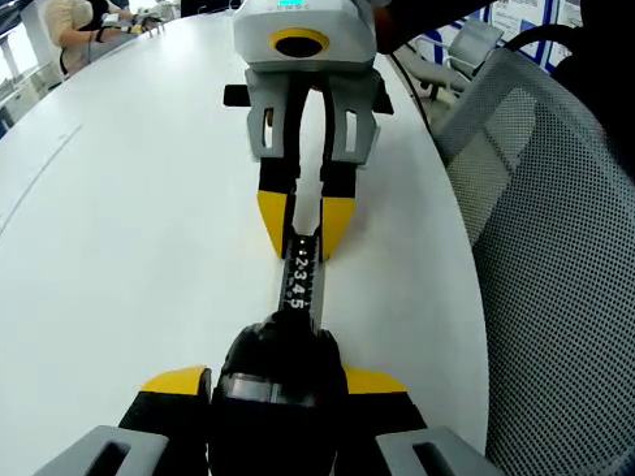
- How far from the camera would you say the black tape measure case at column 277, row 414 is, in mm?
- Approximately 78 mm.
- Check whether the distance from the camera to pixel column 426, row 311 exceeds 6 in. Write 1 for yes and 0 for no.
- 1
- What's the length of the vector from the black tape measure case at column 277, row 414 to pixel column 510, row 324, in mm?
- That's roughly 208 mm.
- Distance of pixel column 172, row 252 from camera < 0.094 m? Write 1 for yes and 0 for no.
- 0
